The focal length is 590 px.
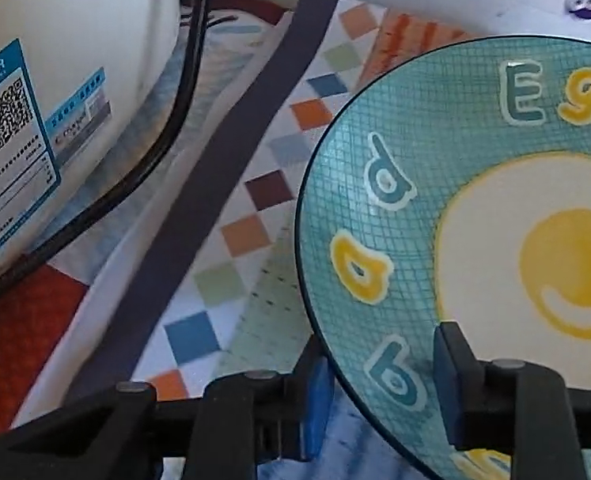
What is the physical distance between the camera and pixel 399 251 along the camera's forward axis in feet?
0.610

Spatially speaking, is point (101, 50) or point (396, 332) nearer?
point (396, 332)

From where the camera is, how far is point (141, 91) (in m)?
0.244

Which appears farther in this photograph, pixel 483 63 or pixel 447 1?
pixel 447 1

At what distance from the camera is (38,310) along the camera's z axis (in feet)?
0.728

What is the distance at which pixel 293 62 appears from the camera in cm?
29.9

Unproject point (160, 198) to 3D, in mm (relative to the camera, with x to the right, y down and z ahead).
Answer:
(-59, -17, 251)

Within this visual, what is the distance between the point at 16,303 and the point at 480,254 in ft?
0.597

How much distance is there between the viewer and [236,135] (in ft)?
0.880

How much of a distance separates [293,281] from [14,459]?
159mm

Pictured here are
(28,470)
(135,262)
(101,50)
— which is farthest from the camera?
(135,262)

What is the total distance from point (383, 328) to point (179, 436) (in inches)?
3.39

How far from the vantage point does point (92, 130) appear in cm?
21.9

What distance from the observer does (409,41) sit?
0.983 ft

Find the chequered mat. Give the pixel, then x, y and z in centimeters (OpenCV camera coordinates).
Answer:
(247, 209), at (-2.0, -1.3, 24.5)

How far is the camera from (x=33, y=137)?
0.614 feet

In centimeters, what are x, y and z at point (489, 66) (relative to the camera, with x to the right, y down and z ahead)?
(7.2, -6.5, 20.7)

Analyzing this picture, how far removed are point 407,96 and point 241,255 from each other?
8.8 cm
